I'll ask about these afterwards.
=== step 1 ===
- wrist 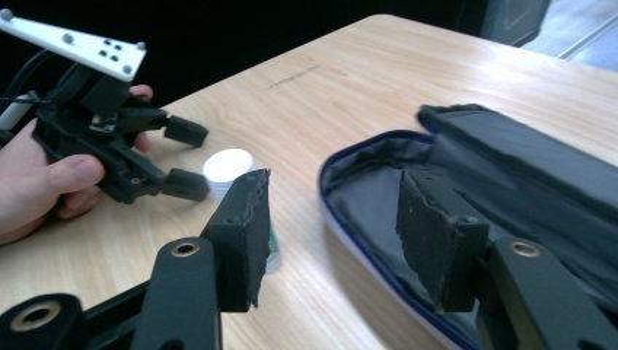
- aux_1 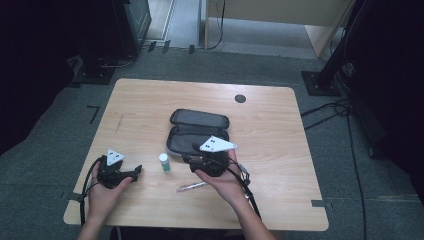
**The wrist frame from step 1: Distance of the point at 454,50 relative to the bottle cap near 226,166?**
38.9cm

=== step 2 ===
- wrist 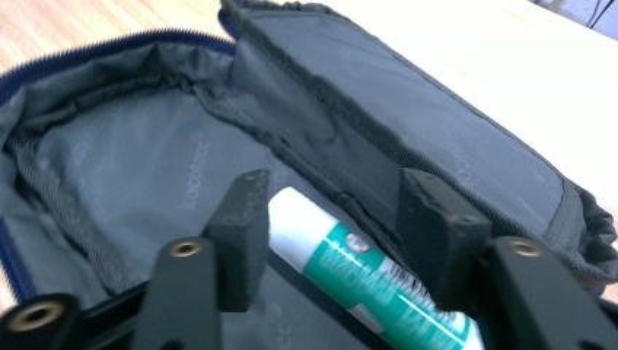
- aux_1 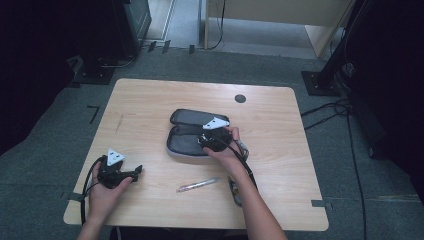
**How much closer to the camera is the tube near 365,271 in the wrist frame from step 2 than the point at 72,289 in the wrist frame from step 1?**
12.1cm

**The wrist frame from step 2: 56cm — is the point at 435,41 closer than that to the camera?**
yes

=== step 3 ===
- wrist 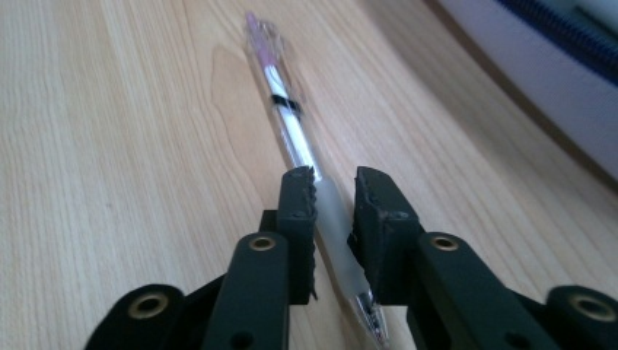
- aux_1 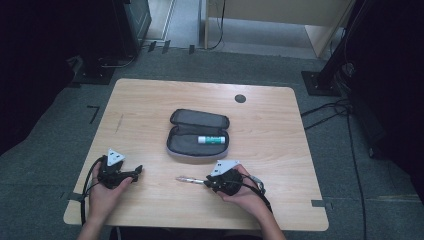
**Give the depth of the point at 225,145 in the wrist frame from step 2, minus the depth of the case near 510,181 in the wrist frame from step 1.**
-5.0cm

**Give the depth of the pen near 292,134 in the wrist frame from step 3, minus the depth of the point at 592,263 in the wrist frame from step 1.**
-6.0cm

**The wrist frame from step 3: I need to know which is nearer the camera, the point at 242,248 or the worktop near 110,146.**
the point at 242,248

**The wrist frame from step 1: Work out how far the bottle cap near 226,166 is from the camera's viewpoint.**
16.4cm

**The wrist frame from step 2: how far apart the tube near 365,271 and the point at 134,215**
9.6cm

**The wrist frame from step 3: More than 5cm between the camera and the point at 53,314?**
yes

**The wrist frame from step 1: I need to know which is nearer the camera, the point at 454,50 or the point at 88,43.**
the point at 88,43

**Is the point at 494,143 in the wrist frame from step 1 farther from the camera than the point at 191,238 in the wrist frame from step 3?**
yes

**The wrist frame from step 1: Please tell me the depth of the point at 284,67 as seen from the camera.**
44.9cm

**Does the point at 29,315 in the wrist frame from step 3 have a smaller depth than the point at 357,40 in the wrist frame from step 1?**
yes

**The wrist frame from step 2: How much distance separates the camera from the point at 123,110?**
15.9cm

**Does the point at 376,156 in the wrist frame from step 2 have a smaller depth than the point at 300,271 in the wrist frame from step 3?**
no

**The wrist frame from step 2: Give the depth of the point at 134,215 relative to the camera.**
13.1cm

